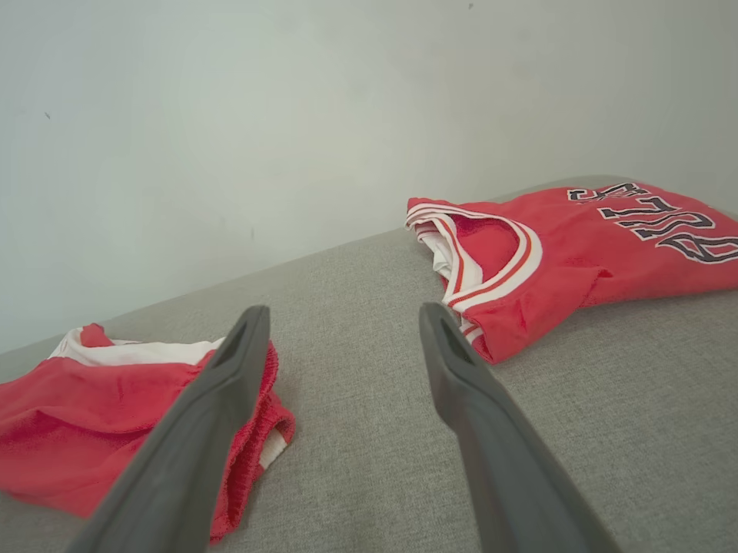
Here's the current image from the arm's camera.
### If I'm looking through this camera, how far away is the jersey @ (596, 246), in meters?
About 0.25 meters

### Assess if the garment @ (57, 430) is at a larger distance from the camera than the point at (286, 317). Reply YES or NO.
NO

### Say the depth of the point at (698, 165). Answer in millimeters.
About 627 millimeters

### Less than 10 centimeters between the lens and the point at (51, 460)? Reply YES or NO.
NO

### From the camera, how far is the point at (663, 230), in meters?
About 0.26 meters

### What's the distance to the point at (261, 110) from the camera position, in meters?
About 0.53 meters

